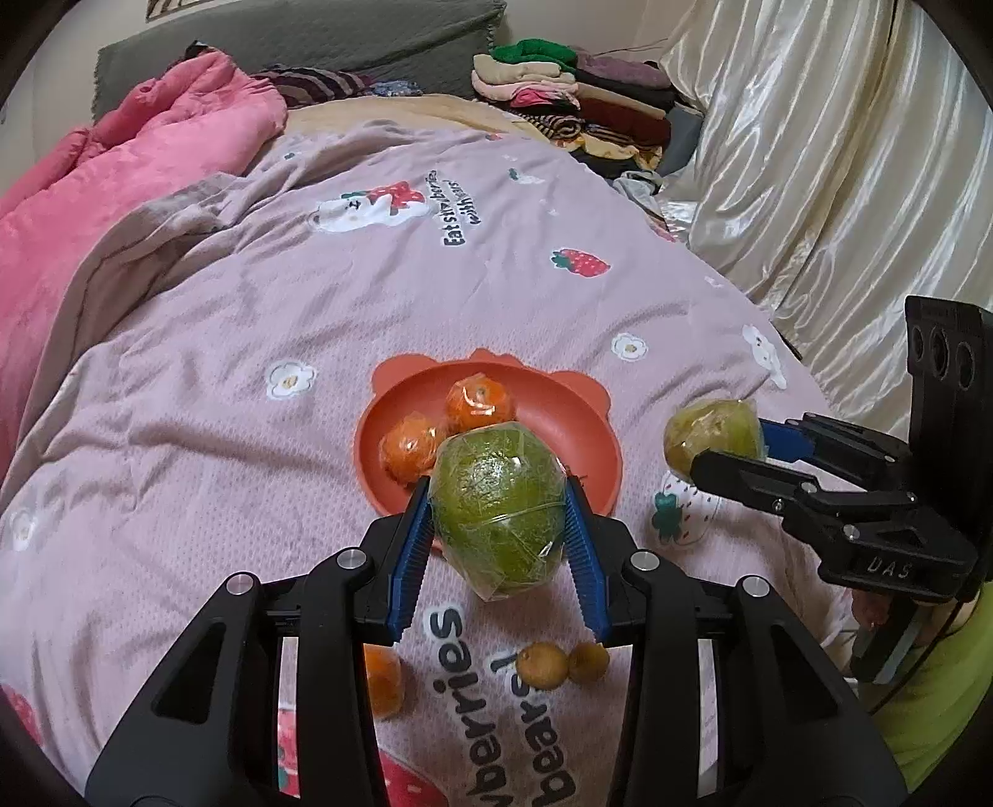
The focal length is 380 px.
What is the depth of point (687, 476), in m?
0.143
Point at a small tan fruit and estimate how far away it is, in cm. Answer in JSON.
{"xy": [543, 665], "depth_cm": 15.3}
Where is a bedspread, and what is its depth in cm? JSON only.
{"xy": [222, 334], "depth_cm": 23.0}
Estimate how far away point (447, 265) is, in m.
0.349
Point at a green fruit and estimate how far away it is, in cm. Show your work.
Position in the image: (498, 483)
Endpoints: (435, 522), (564, 499)
Size in the image = sqrt((564 - 435)^2 + (522 - 499)^2) = 131 px
Actual size: about 3.8 cm
Depth = focal length * actual size / size in the image = 380 * 3.8 / 131 = 11.0 cm
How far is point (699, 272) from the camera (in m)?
0.502
